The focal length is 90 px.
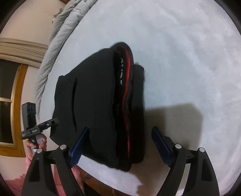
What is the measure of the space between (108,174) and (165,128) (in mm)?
165

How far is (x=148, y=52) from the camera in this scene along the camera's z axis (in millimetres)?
138

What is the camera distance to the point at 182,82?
0.101 m

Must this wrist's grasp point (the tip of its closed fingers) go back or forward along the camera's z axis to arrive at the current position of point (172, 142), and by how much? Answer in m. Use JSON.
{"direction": "back", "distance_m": 0.055}

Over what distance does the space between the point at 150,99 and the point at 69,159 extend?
0.123 m

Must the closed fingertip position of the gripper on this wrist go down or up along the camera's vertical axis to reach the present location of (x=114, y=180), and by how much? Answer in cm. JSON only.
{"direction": "down", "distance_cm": 14.0}

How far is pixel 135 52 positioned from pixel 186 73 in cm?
9.9

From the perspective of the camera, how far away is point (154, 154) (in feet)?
0.387

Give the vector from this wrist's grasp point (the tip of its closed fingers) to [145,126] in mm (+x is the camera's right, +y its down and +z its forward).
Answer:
(37, 0, 0)

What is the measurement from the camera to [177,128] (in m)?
0.102

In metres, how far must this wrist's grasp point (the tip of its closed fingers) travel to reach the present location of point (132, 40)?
0.174

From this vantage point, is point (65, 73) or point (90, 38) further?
point (65, 73)

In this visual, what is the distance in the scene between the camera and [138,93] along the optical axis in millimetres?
128

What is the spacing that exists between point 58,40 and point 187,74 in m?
0.824

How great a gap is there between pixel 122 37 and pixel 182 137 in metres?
0.233

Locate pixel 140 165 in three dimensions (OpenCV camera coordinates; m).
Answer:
(0.034, 0.108, 0.128)

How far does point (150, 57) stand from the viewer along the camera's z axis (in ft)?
0.441

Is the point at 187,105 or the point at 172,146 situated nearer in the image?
the point at 172,146

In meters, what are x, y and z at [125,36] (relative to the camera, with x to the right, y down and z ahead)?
(0.013, -0.155, 0.178)

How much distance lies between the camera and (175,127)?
104 millimetres

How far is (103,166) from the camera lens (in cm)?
17.4

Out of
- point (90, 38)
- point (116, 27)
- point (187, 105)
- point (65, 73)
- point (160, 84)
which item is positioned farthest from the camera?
point (65, 73)

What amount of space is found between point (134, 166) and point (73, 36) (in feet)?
2.431

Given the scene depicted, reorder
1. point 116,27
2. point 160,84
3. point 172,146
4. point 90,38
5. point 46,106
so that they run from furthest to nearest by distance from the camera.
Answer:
point 46,106 > point 90,38 > point 116,27 > point 160,84 > point 172,146

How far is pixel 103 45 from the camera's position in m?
0.224

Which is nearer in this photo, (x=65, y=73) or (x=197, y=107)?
(x=197, y=107)

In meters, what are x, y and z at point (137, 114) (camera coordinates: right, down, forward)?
(0.023, 0.017, 0.124)
